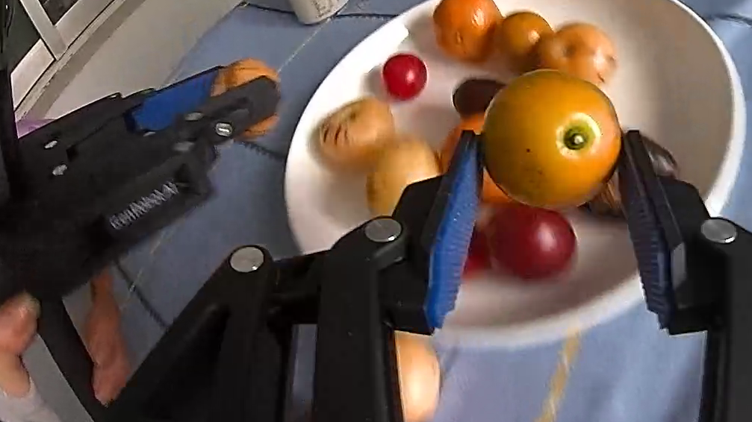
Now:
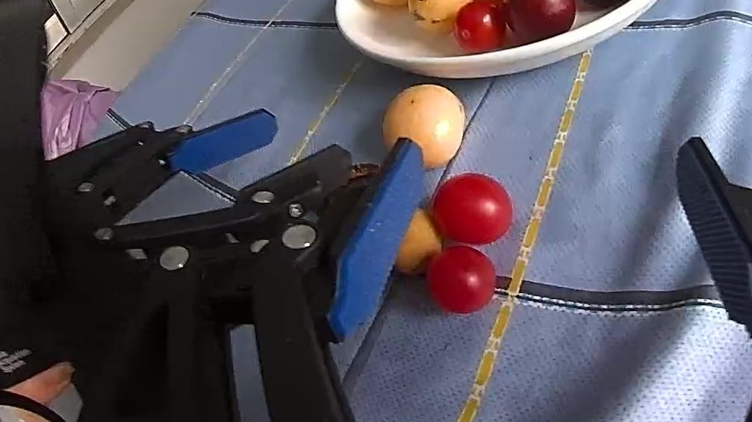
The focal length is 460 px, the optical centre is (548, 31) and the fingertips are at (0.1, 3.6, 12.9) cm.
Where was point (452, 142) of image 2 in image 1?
[428, 402]
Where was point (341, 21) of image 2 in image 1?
[290, 183]
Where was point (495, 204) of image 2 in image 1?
out of view
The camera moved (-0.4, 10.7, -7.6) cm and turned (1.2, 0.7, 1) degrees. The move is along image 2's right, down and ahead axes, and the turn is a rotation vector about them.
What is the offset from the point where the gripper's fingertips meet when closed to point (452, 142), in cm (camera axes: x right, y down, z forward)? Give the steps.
Match in image 1: (428, 402)
Lens distortion: too large to triangulate
Depth ≈ 21.0 cm
Right of the camera ≈ -4.5 cm
Down from the camera ≈ 5.3 cm
From the fingertips = (right, down, depth) − fingertips = (-4.5, 5.3, 21.0) − (0.1, 3.6, 12.9) = (-4.6, 1.7, 8.1) cm
If I closed now, would that point be between the fingertips? no
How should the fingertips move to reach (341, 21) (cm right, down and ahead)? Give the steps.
Match in image 1: (290, 183)
Lens distortion: too large to triangulate
Depth ≈ 27.7 cm
Right of the camera ≈ -13.4 cm
Down from the camera ≈ -0.6 cm
From the fingertips = (right, down, depth) − fingertips = (-13.4, -0.6, 27.7) − (0.1, 3.6, 12.9) = (-13.5, -4.2, 14.8) cm
If I closed now, would that point be between the fingertips? no
